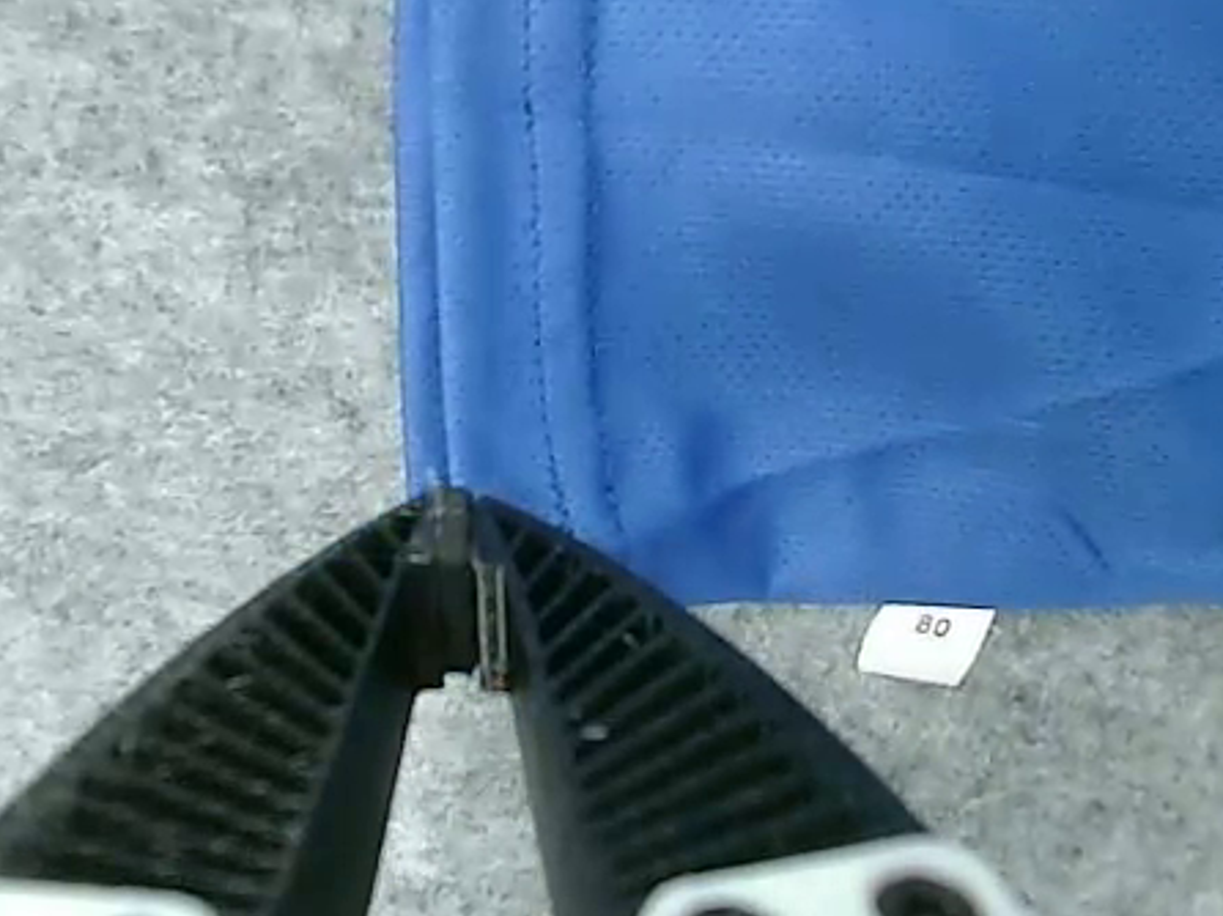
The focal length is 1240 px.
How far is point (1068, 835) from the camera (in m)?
0.171
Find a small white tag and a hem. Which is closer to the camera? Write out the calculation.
Small white tag: at (930, 640), depth ≈ 16.5 cm
Hem: at (497, 215), depth ≈ 14.3 cm
Comparison: 14.3 < 16.5
Answer: hem
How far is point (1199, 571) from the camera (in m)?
0.157
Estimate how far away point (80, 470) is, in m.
0.168
